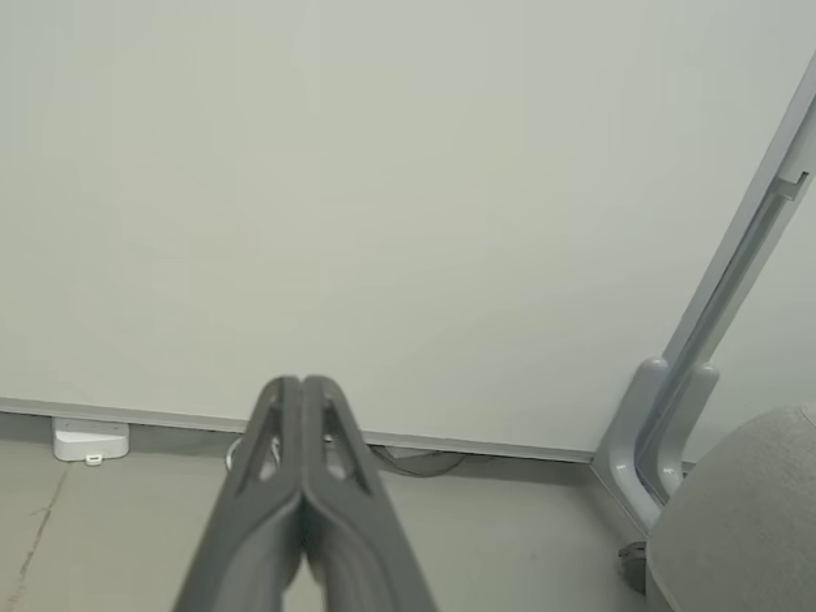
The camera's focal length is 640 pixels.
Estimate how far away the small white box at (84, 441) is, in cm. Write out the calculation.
True span ≈ 9.5 cm
Edge pixels: (53, 439), (129, 446)
Span in pixels = sqrt((129 - 53)^2 + (446 - 439)^2) = 76 px
Depth = focal length * true span / span in pixels = 640 * 9.5 / 76 = 80.0 cm
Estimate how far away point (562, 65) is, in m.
0.651
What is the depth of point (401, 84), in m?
0.646
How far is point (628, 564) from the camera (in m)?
0.821
